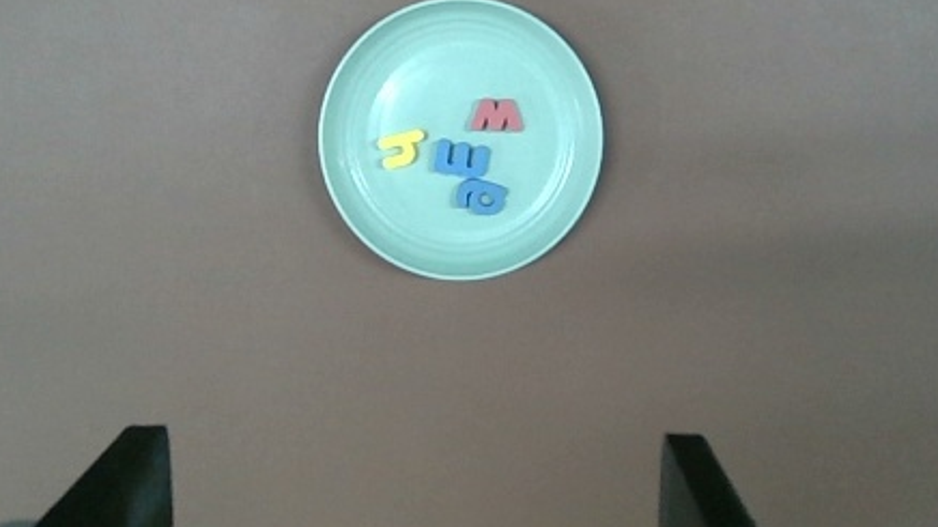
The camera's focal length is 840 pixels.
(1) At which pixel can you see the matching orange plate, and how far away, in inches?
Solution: not visible
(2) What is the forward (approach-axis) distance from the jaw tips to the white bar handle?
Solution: no white bar handle in this image
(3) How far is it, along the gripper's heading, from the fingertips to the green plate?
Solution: approx. 17.5 inches
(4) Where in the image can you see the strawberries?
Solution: not found
